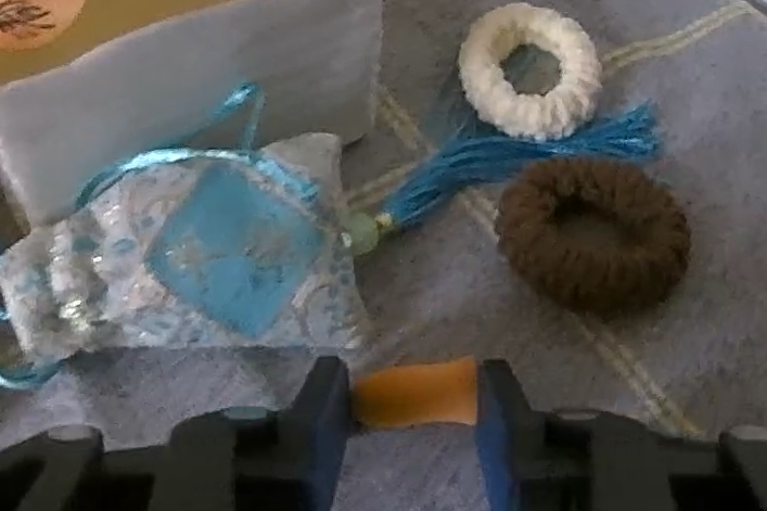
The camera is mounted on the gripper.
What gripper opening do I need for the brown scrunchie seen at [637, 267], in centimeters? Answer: Around 4.7 centimeters across.
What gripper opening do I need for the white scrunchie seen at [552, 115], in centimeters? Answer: Around 4.1 centimeters across.
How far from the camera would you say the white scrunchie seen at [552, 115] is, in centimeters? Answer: Looks like 21.5 centimeters.
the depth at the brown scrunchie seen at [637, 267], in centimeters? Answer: Looks like 18.0 centimeters.
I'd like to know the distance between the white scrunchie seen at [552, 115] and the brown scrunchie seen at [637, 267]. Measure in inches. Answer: Roughly 2.1 inches in a straight line.
